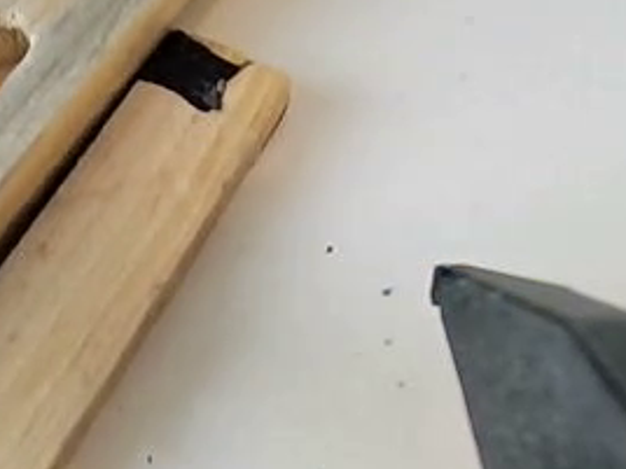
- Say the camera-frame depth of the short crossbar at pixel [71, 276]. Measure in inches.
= 5
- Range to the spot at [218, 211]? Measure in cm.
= 13
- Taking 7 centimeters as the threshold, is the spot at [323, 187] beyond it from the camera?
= yes
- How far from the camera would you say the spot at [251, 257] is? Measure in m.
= 0.14
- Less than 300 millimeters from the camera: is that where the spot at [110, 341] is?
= yes
